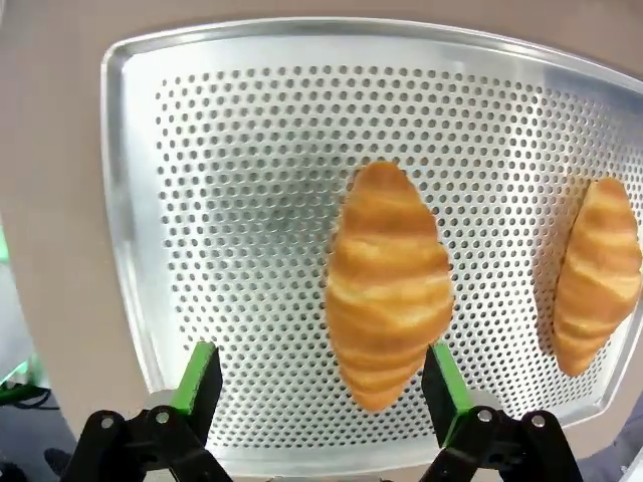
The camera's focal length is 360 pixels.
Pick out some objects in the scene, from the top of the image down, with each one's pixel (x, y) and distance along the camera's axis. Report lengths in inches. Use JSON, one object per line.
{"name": "perforated metal tray", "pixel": [231, 151], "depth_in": 7.2}
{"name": "golden brown croissant", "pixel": [598, 286], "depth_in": 7.0}
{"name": "golden brown croissant", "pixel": [389, 297], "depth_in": 6.5}

